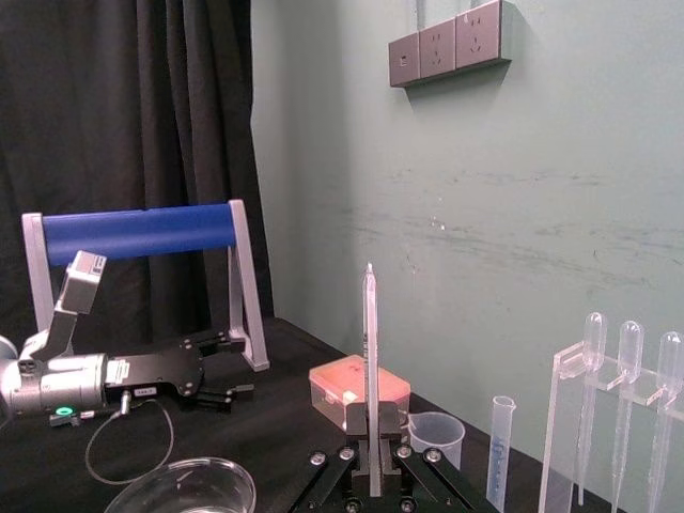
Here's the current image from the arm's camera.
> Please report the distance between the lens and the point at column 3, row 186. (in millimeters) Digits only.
1086
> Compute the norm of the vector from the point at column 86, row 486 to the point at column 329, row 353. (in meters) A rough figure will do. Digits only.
0.40
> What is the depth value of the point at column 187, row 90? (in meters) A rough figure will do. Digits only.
0.99
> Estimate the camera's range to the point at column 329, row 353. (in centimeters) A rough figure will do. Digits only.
75
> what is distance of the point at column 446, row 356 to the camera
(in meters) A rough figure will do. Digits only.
0.91
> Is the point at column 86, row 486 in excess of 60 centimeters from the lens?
no
